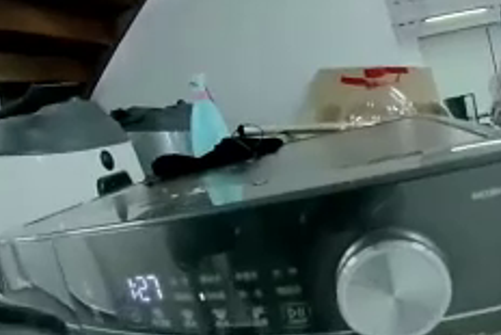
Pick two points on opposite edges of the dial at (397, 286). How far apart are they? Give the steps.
True span ≈ 6.5 cm
Edge pixels: (335, 286), (452, 286)
Apparent span = 452 - 335 = 117 px
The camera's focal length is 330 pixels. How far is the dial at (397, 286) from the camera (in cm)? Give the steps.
Depth = focal length * true span / apparent span = 330 * 6.5 / 117 = 18.3 cm
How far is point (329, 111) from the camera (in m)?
1.454
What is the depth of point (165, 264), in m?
0.220
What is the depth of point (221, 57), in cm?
165.0
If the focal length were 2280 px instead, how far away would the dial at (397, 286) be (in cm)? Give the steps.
Depth = focal length * true span / apparent span = 2280 * 6.5 / 117 = 126.7 cm
